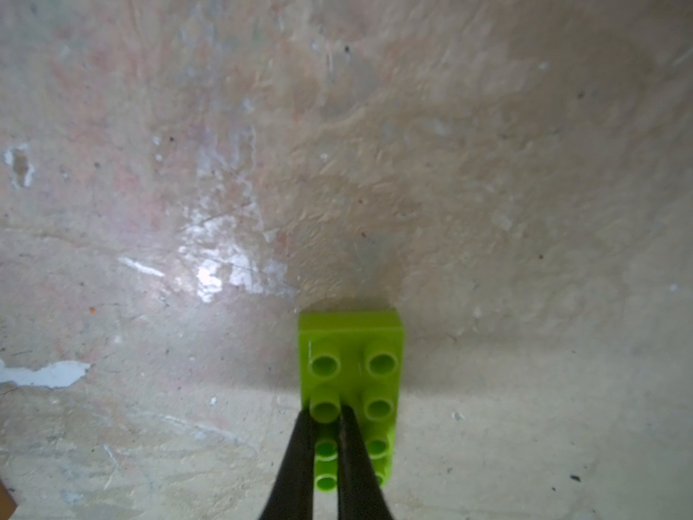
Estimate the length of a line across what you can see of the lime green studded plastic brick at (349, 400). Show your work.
Physical size ≈ 3.0 cm
Endpoints: (302, 402), (397, 399)
Size in the image = √((397 − 302)² + (402 − 399)²) = 95 px
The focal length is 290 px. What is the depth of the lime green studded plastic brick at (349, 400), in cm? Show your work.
Distance = focal length × physical size ÷ size in the image = 290 × 3.0 ÷ 95 = 9.2 cm
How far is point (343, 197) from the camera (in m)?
0.08
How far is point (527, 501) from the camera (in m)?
0.13
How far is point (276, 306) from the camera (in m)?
0.09
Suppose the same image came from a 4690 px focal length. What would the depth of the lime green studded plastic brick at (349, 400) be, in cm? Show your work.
Distance = focal length × physical size ÷ size in the image = 4690 × 3.0 ÷ 95 = 148.1 cm
